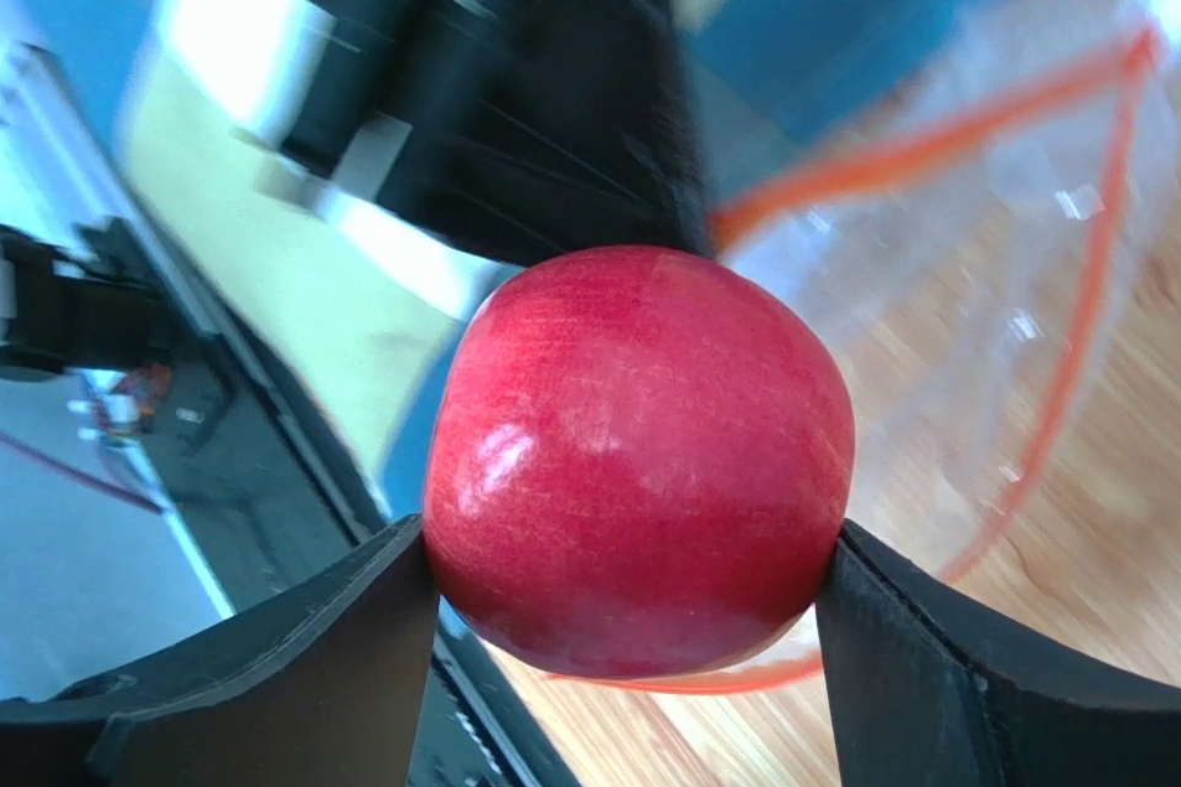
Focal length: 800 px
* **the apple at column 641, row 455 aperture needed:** 67 millimeters.
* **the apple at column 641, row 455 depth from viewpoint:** 114 millimeters.
